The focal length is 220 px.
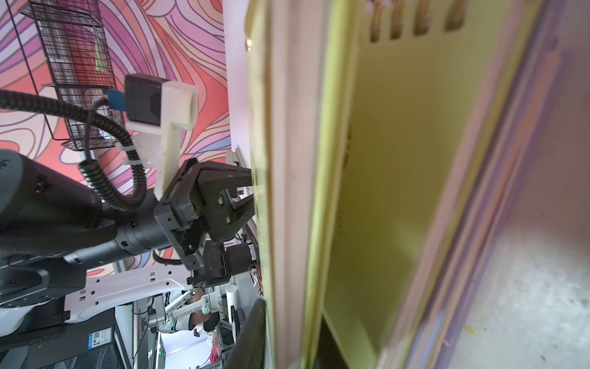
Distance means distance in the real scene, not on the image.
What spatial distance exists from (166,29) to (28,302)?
0.621m

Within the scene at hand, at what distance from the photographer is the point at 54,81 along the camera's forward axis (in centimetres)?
46.7

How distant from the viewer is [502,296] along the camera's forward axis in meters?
0.108

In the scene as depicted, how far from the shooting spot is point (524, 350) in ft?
0.340

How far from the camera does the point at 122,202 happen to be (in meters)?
0.184

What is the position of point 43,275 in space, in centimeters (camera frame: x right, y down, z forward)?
(-22.9, 7.8, 18.8)

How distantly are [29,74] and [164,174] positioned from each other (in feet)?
1.995

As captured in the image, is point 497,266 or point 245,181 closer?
point 497,266

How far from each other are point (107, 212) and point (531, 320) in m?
0.287

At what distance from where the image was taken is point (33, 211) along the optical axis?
0.137m

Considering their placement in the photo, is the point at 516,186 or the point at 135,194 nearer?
the point at 516,186

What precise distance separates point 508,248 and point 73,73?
0.768 m

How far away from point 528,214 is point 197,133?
72.9 cm

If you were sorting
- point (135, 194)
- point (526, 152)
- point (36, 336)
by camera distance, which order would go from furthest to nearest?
point (36, 336)
point (135, 194)
point (526, 152)

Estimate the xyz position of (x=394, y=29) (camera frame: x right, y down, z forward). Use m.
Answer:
(0.030, -0.044, 0.067)

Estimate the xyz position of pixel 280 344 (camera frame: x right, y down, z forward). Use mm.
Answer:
(-5, 45, 65)

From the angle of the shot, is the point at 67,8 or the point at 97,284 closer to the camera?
the point at 97,284

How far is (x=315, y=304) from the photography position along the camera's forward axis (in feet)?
0.203

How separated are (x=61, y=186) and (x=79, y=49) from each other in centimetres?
54.7

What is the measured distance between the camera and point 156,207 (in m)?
0.174

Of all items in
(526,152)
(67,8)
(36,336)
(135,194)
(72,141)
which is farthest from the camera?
(72,141)

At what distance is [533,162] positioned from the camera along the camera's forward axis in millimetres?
93

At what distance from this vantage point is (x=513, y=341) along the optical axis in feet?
0.350
